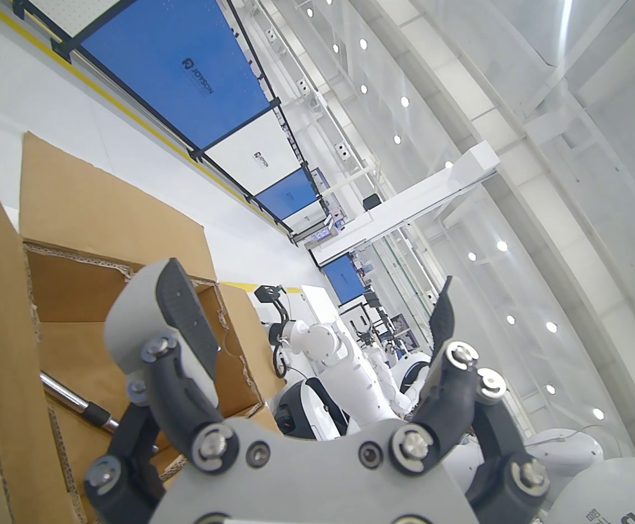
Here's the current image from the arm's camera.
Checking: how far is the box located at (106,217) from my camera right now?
about 0.31 meters
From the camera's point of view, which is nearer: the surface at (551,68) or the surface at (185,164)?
the surface at (185,164)
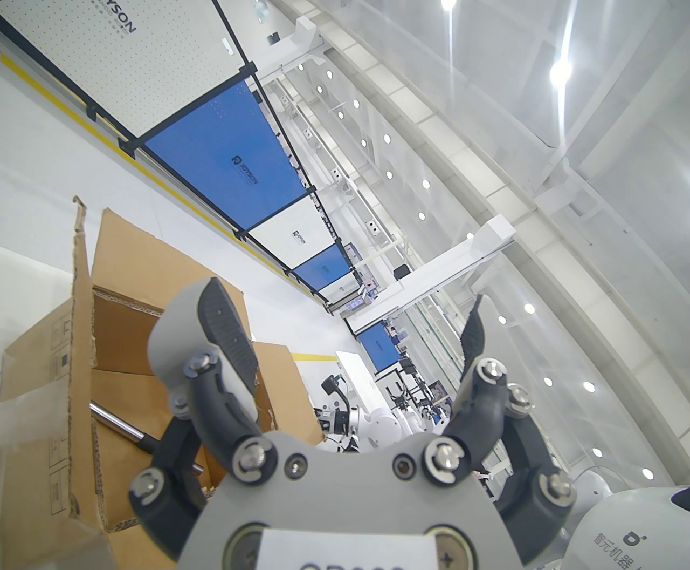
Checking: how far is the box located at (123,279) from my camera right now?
about 0.31 meters
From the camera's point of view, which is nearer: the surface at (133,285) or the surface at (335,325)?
the surface at (133,285)
